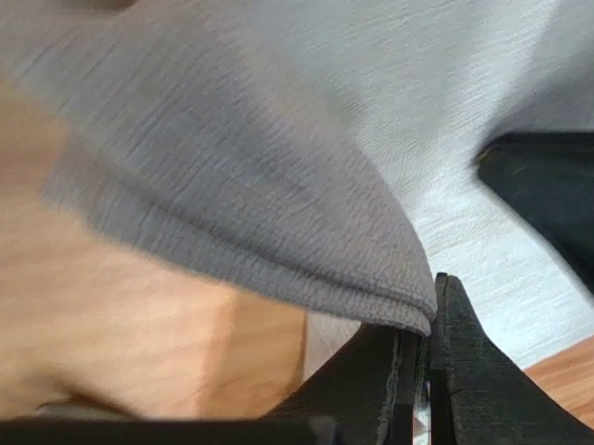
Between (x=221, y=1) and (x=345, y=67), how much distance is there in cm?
3.6

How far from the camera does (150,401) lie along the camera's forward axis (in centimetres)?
21.7

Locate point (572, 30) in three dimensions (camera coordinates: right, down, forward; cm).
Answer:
(6.8, -4.8, 16.3)

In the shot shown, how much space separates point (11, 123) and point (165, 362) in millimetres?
90

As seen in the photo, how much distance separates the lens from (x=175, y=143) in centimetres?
10.7

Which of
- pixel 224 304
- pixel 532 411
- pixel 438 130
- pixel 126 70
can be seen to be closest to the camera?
pixel 532 411

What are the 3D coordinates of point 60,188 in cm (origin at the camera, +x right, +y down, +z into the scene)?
(-4.5, -0.7, 14.8)

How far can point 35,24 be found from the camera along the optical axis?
109mm

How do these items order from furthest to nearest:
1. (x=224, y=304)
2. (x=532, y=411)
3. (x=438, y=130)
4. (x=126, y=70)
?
(x=224, y=304)
(x=438, y=130)
(x=126, y=70)
(x=532, y=411)

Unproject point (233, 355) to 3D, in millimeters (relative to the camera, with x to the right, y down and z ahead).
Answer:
(-18, 39, 216)

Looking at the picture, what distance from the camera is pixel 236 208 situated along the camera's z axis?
0.350ft

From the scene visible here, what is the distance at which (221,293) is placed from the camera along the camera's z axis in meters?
0.194

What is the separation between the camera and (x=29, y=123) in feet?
0.460

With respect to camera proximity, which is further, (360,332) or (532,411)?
(360,332)

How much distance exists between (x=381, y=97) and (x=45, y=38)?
69 millimetres

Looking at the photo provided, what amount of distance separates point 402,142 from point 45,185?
76mm

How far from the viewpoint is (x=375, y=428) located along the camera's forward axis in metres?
0.072

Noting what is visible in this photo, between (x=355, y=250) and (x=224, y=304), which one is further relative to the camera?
(x=224, y=304)

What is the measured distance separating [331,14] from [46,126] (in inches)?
2.27

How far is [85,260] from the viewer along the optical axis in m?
0.169

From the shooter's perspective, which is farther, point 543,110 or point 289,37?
point 543,110

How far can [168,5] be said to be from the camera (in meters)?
0.110

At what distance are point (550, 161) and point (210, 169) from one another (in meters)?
0.095
